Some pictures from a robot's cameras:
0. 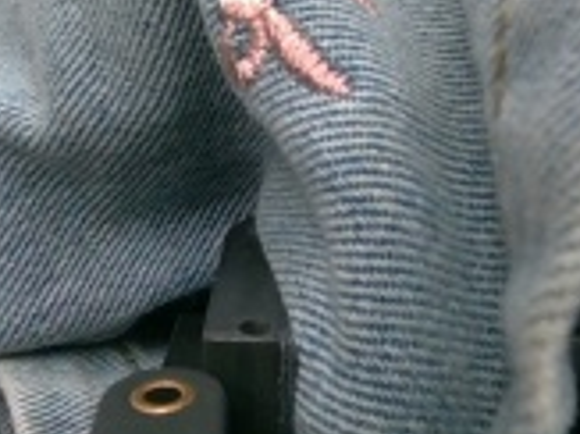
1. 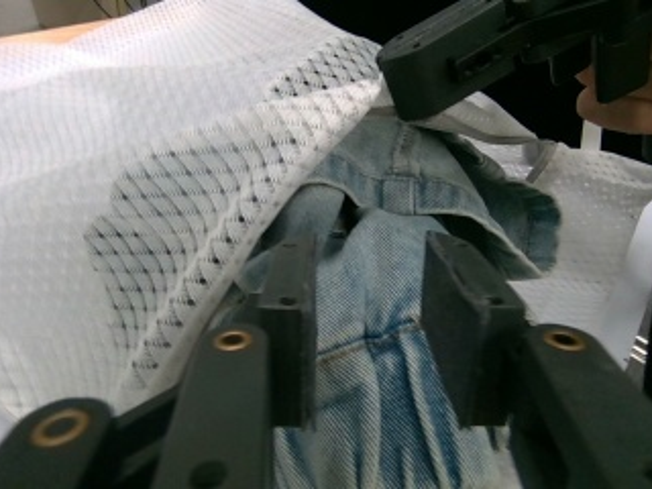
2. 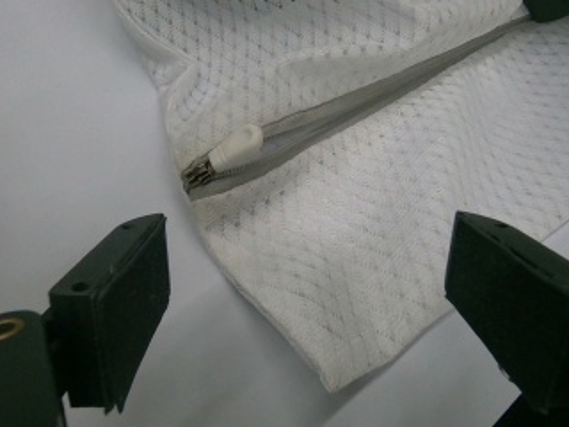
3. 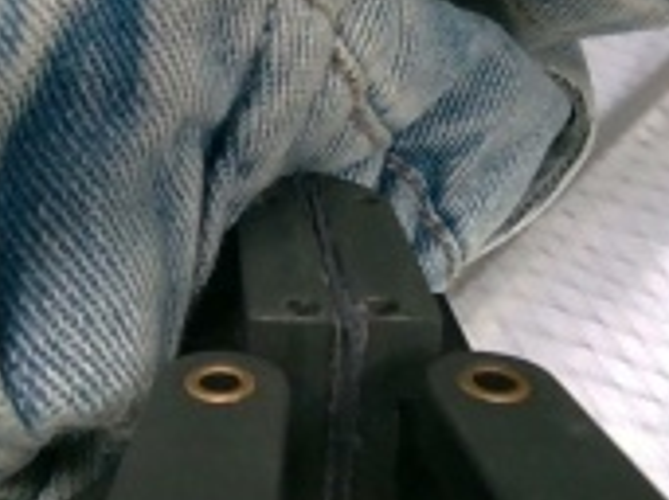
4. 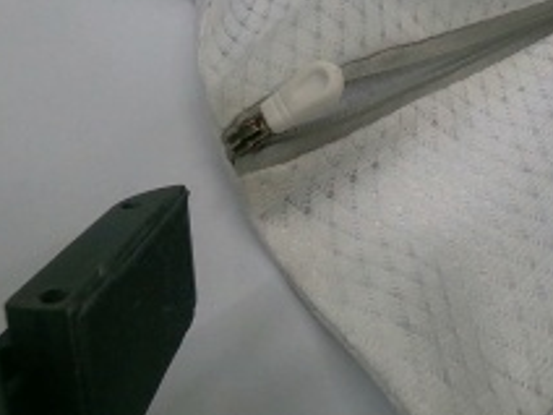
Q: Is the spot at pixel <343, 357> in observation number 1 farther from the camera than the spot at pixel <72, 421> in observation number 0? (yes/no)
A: yes
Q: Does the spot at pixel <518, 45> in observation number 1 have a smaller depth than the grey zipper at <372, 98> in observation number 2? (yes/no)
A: yes
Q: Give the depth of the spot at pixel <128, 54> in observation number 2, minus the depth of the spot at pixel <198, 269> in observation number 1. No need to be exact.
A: 37 mm
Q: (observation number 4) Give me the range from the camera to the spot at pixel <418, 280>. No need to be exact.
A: 127 mm
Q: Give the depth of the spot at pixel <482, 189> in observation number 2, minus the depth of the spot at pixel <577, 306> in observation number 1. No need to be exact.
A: -112 mm
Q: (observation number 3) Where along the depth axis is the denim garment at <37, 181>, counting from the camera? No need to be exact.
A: 73 mm
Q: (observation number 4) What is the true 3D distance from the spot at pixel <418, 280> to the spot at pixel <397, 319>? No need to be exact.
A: 11 mm
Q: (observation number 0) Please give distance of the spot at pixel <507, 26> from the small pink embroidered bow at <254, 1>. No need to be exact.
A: 26 mm
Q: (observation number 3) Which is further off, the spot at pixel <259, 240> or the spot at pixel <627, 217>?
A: the spot at pixel <627, 217>
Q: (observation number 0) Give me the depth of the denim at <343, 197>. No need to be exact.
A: 76 mm
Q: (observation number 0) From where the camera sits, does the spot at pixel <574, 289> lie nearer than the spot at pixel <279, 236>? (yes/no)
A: yes
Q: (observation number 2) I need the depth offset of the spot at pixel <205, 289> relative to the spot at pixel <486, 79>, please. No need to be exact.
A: -51 mm
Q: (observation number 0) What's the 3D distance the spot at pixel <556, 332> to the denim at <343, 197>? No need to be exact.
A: 24 mm
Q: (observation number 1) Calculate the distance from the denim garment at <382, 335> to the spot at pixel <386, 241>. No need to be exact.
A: 38 mm
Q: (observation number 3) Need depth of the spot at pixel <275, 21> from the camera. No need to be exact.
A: 85 mm
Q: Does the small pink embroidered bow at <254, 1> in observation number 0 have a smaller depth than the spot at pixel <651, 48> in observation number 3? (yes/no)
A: yes
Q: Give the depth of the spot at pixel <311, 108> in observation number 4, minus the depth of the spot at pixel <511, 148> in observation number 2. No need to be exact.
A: -39 mm
